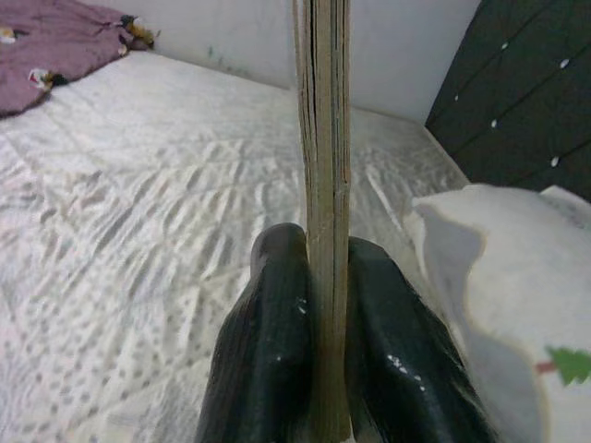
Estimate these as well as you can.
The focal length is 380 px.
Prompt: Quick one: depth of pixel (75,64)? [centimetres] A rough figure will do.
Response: 100 centimetres, roughly.

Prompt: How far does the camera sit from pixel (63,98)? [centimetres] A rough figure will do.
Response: It's about 86 centimetres away.

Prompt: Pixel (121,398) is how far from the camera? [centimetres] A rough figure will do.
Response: 36 centimetres from the camera.

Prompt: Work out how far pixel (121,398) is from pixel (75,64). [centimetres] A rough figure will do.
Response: I get 97 centimetres.

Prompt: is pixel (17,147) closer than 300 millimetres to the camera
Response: No.

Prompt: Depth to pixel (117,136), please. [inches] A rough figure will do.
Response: 31 inches from the camera.

